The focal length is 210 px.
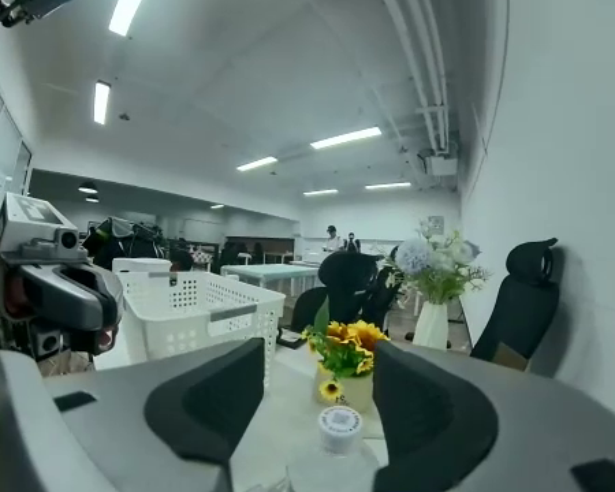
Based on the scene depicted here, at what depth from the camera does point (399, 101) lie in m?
2.87

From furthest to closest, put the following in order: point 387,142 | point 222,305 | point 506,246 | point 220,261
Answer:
point 220,261
point 387,142
point 506,246
point 222,305

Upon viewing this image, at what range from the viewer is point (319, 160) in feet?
17.77

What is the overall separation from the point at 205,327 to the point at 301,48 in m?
3.35

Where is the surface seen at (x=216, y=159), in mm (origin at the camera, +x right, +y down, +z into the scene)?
(-2655, -2505, 5465)

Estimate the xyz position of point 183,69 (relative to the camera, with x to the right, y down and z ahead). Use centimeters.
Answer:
(-199.7, -279.2, 238.1)

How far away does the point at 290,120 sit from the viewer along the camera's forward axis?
153.71 inches

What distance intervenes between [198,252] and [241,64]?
3.83 m

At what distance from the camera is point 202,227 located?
5.74m

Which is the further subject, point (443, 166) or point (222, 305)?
point (443, 166)

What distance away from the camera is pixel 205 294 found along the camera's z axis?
587 millimetres

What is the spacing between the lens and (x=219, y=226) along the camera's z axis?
6.03m

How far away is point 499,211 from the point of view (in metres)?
1.35

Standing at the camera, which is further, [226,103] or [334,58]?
[226,103]

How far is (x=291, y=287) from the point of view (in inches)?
186.51

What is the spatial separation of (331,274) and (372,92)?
3.47 meters

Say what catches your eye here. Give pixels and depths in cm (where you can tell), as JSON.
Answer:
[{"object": "bottle", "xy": [328, 477]}, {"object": "basket", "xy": [194, 312]}, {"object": "sunflowers", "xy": [343, 353], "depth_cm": 34.3}]

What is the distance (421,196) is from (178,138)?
22.405 ft
